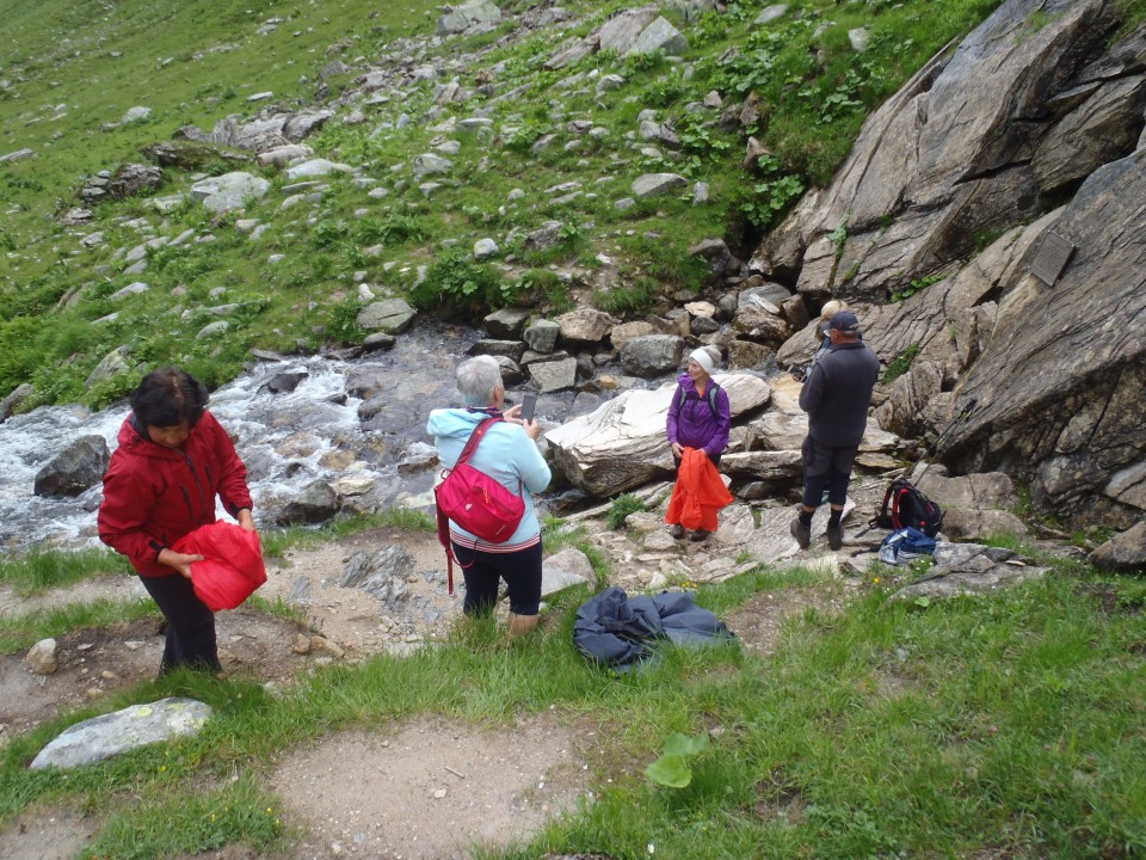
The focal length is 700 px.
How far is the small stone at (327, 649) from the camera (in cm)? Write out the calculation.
Edges: (310, 637), (344, 655)
True span ≈ 38.4 cm
Span in pixels = √((344 - 310)² + (655 - 637)²) = 38 px
Depth = focal length × true span / span in pixels = 700 × 38.4 / 38 = 707.4 cm
